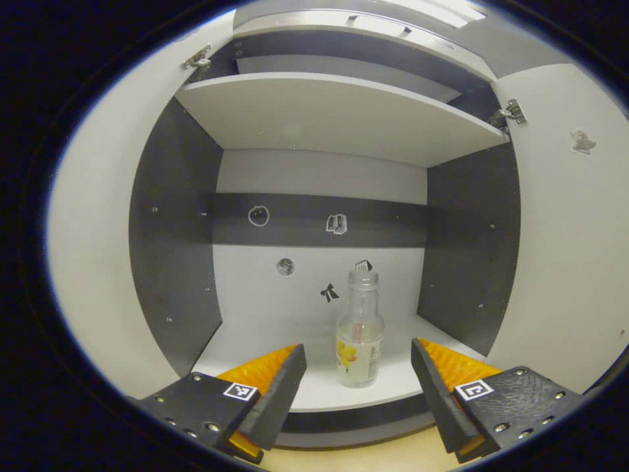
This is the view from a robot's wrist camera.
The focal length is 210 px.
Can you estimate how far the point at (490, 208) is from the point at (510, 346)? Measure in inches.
10.8 inches
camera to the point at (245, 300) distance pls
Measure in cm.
About 44.3 centimetres from the camera.
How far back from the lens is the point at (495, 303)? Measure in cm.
Roughly 23.2 centimetres from the viewpoint.
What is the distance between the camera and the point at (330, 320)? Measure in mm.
It's about 456 millimetres away.
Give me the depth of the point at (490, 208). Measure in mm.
265 millimetres from the camera.
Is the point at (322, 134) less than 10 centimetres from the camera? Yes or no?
No
